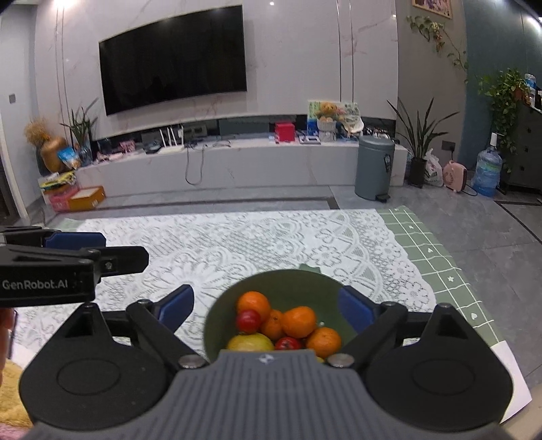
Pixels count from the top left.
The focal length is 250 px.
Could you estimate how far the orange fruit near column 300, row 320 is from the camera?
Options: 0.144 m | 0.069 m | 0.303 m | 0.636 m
0.303 m
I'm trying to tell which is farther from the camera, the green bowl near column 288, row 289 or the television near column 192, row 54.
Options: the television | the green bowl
the television
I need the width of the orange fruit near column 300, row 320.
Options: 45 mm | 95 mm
45 mm
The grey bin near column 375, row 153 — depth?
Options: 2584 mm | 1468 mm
1468 mm
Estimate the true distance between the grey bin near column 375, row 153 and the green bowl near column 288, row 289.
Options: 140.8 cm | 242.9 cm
140.8 cm
